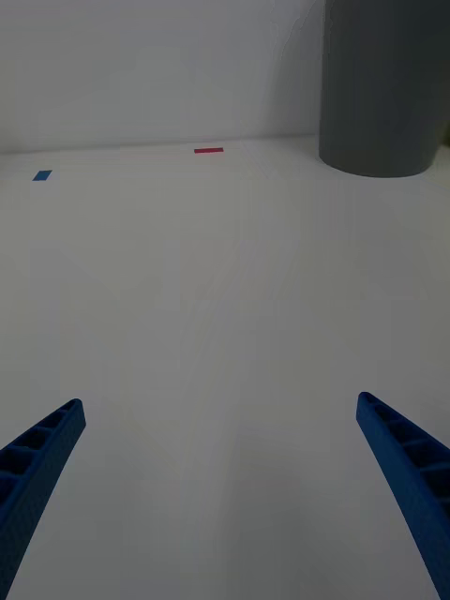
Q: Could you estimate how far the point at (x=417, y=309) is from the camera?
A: ~11.1 inches
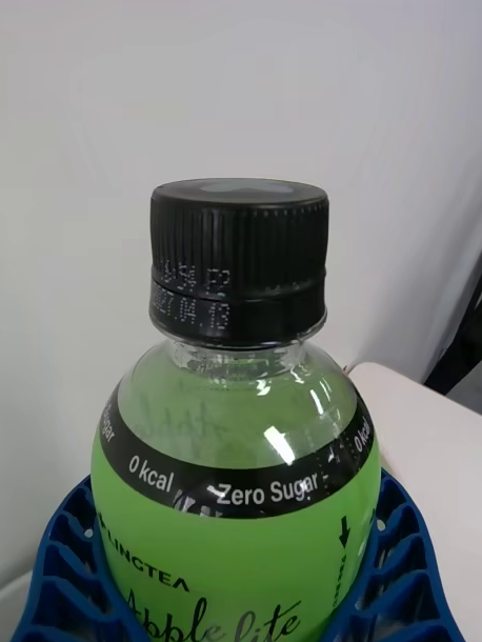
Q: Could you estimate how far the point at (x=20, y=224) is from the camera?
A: ~7.9 inches
